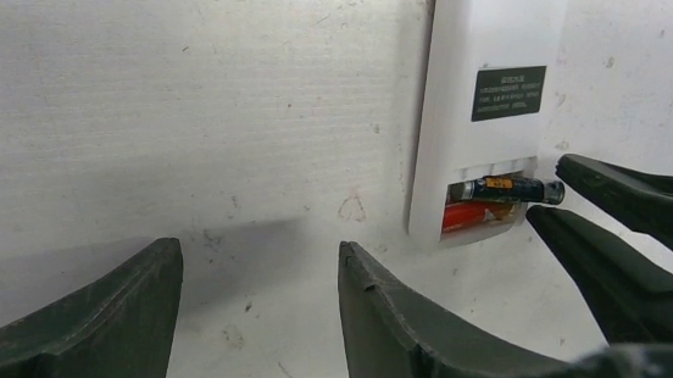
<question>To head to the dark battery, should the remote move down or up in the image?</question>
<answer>Down</answer>
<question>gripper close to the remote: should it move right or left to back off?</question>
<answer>Left</answer>
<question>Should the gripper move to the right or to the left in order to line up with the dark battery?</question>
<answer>Right</answer>
